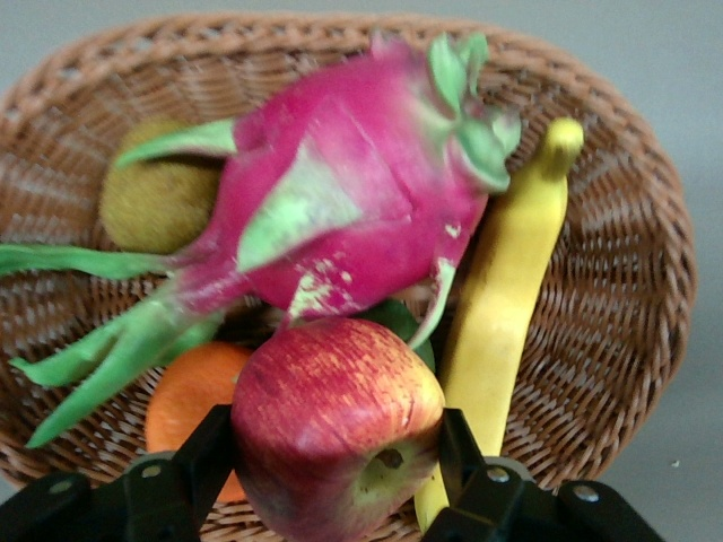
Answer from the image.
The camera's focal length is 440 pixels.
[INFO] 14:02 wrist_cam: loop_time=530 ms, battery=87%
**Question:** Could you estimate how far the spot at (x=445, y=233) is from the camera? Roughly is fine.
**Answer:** ~16 centimeters

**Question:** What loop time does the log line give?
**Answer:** 530 ms

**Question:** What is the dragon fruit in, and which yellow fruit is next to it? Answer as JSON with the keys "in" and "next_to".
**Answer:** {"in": "wicker basket", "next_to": "banana"}

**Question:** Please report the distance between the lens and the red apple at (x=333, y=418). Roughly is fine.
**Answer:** ~13 centimeters

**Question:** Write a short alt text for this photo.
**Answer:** Gripper at a basket of fruit

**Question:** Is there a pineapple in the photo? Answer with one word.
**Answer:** No

